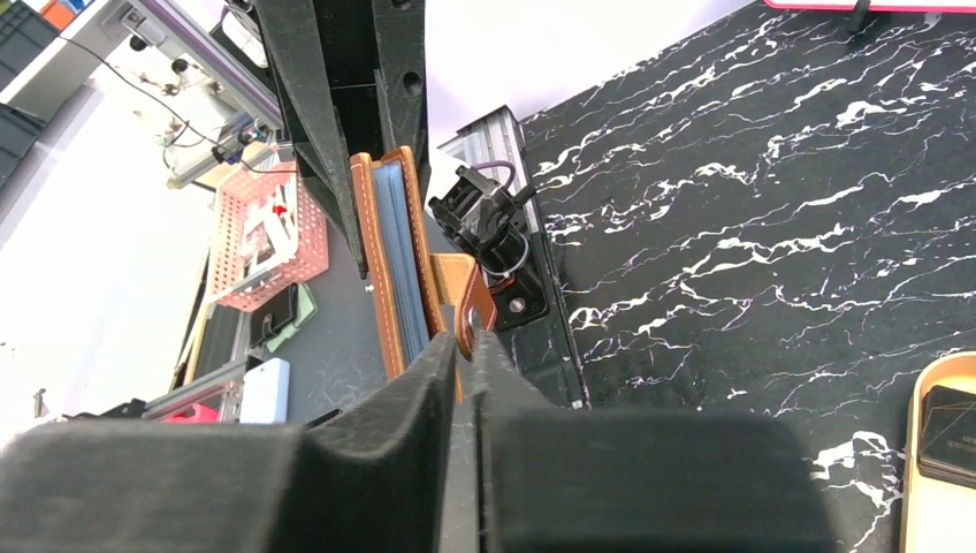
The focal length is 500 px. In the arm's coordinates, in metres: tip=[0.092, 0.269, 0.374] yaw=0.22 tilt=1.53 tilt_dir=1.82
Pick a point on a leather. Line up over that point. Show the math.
Leather: at (449, 273)
Going straight down, the gripper lands at: (691, 537)
Gap right in the picture ≈ -0.014 m
Gap up in the picture ≈ 0.040 m
Picture right, in the arm's axes = (cos(yaw), sin(yaw)) = (cos(0.22), sin(0.22)) = (0.976, 0.218)
Picture up, in the arm's axes = (-sin(yaw), cos(yaw)) = (-0.218, 0.976)
Move = gap right × picture right + gap up × picture up = -0.014 × (0.976, 0.218) + 0.040 × (-0.218, 0.976) = (-0.022, 0.036) m
Goal = tip + move = (0.092, 0.269) + (-0.022, 0.036) = (0.070, 0.305) m
Length of the move = √((-0.022)² + 0.036²) = 0.042 m
Lined up to begin with (within 0.02 m)? 0.042 ≥ 0.02, so no
